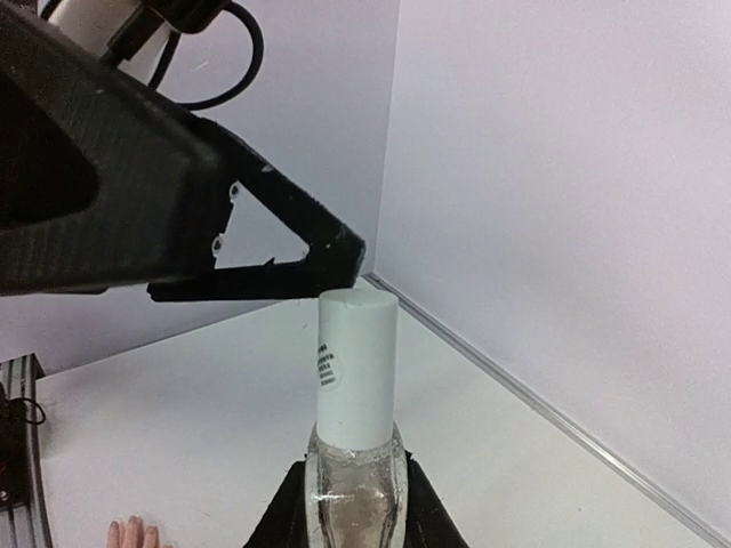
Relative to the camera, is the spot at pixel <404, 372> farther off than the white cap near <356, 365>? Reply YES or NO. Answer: YES.
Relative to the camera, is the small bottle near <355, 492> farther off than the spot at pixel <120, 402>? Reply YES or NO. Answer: NO.
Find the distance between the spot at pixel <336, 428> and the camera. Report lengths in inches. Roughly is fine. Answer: Depth: 3 inches.
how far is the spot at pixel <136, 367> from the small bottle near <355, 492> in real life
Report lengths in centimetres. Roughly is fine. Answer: It's about 65 centimetres.
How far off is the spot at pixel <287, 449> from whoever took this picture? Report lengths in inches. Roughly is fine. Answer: That's 19 inches.
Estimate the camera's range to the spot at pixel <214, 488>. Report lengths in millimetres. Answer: The camera is 424 millimetres from the spot at pixel <214, 488>.
